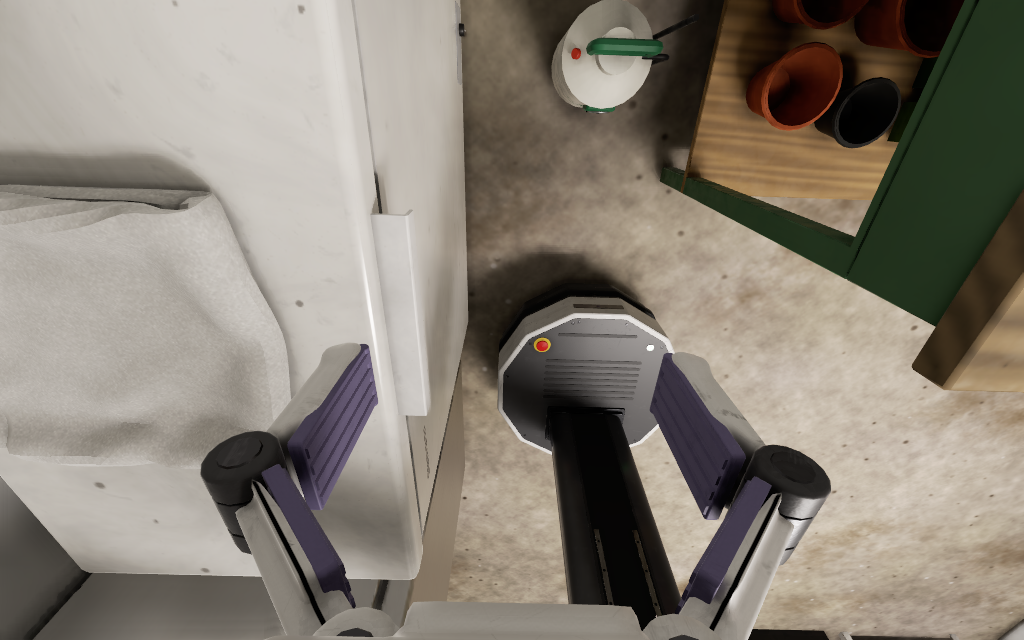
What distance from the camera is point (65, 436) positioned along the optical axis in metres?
0.423

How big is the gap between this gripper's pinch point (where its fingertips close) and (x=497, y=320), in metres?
1.222

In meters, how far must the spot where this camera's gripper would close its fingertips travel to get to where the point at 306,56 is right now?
0.296

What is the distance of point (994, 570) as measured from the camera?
6.761 feet

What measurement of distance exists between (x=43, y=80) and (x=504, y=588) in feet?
8.301

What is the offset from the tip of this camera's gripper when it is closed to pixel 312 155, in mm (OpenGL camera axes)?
(-161, 151, -179)

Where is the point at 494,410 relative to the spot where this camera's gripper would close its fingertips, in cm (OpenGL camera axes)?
(-7.1, -33.9, -141.6)

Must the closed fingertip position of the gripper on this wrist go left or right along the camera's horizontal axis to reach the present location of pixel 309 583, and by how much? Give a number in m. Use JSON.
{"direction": "left", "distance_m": 0.035}

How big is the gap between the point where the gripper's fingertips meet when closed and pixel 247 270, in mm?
316

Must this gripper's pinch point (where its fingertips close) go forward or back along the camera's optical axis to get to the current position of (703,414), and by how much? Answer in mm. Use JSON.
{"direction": "back", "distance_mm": 31}

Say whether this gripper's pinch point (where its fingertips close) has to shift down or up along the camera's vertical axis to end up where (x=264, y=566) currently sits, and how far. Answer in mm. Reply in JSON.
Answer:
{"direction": "down", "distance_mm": 27}

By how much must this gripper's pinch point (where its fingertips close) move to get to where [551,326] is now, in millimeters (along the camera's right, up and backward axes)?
(107, 2, -940)

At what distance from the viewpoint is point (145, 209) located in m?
0.291

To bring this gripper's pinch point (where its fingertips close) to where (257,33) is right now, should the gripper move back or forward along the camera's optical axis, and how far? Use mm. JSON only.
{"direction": "forward", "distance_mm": 141}

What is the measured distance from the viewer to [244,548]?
0.297 ft

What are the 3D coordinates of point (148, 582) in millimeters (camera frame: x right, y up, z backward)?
(-665, -480, -716)

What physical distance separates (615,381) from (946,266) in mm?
822

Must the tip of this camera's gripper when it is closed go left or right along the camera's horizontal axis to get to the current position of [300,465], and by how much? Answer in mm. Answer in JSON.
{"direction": "left", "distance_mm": 51}

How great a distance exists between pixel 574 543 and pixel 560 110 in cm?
106.2

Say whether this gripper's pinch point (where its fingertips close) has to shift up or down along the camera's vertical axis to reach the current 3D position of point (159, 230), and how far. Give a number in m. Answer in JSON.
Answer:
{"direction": "up", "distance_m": 0.086}
